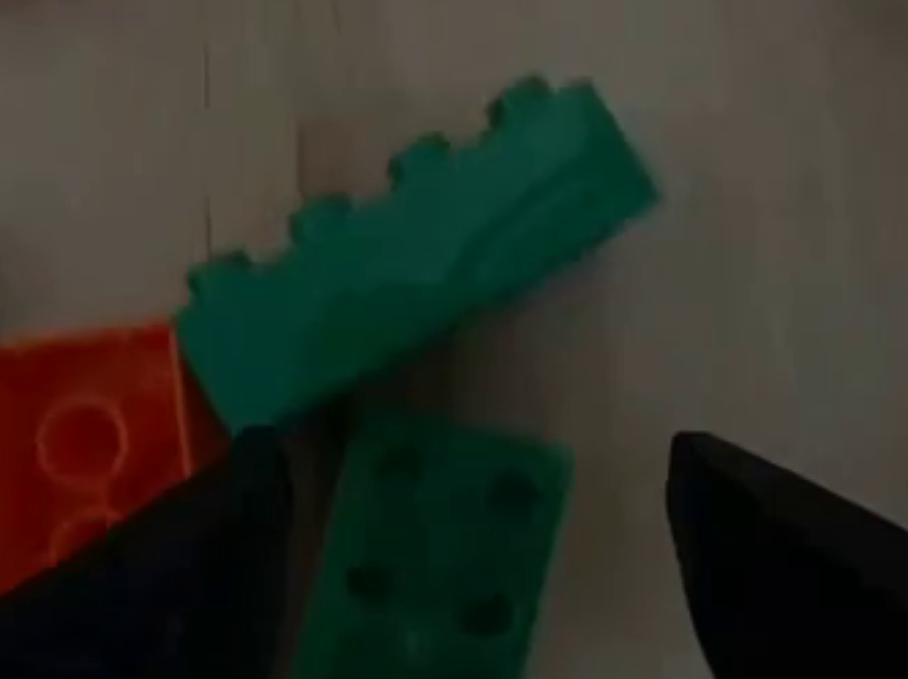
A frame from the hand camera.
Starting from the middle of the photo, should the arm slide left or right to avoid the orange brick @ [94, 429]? right
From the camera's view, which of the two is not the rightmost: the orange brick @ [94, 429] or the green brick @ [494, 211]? the orange brick
